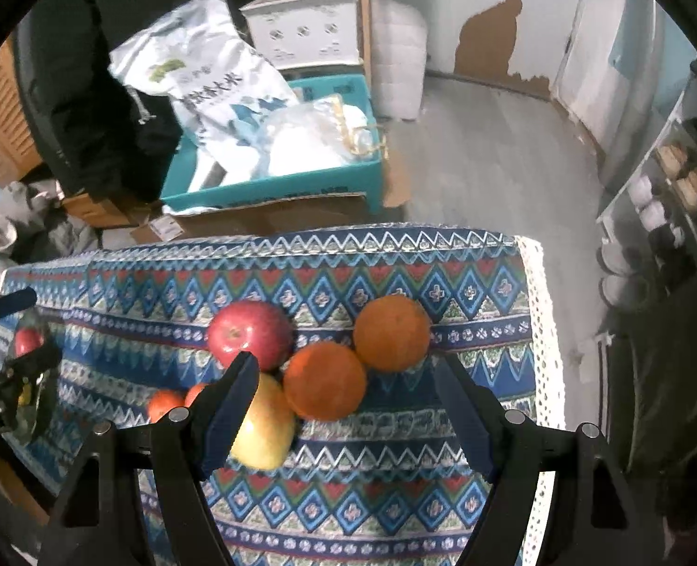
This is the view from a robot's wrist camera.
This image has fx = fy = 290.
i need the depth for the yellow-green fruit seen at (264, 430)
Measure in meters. 0.183 m or so.
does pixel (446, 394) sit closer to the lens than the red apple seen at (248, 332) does yes
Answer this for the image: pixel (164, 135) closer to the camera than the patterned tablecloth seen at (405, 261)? no
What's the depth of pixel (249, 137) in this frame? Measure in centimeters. That's 39.4 cm.
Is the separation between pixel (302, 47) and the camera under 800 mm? yes
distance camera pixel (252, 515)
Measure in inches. It's roughly 7.7 in from the lens.
